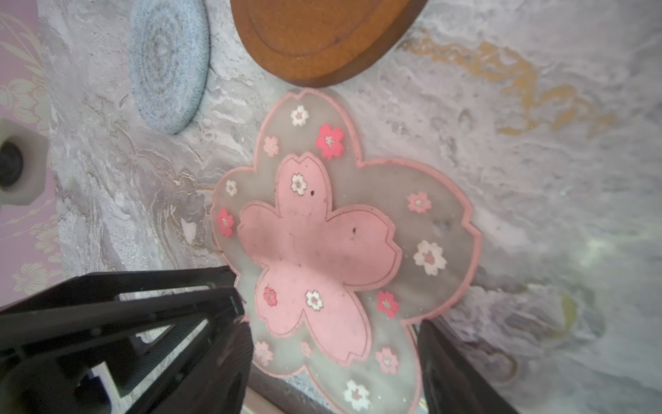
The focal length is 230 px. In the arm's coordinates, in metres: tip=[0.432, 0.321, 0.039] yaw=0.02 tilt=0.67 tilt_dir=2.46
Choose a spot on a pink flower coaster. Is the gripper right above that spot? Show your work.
Pink flower coaster: pixel (348, 239)
Going straight down, the gripper lands at: (351, 312)
Offset right in the picture ≈ -0.001 m
Offset up in the picture ≈ 0.033 m
Picture right, in the arm's axes = (cos(yaw), sin(yaw)) = (cos(0.02), sin(0.02)) = (1.000, 0.020)
Picture up, in the arm's axes = (-sin(yaw), cos(yaw)) = (-0.020, 1.000)
Move = offset right × picture right + offset up × picture up = -0.001 × (1.000, 0.020) + 0.033 × (-0.020, 1.000) = (-0.002, 0.033) m
Goal = tip + move = (0.432, 0.321) + (-0.002, 0.033) = (0.430, 0.354) m
Distance to move = √((-0.002)² + 0.033²) = 0.033 m
Lined up (within 0.02 m)? 0.033 ≥ 0.02, so no
